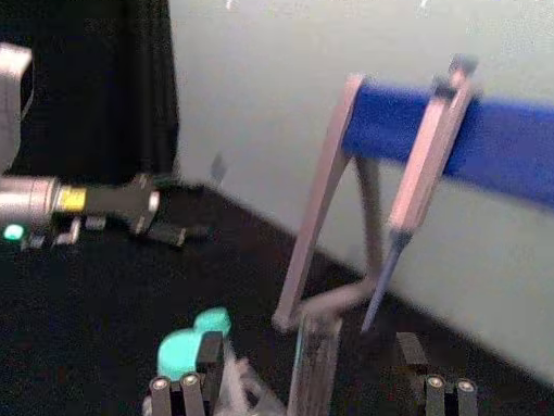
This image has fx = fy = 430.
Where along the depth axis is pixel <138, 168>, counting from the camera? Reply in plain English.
Close to 1089 mm.

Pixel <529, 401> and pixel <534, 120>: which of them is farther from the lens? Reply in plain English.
I think pixel <529, 401>.

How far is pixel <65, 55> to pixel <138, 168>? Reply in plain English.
Looks like 298 mm.

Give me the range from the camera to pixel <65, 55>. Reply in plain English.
Maybe 933 mm.

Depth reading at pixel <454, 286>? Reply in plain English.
Somewhere near 493 mm.

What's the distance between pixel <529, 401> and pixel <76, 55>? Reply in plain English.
Looks like 1015 mm.

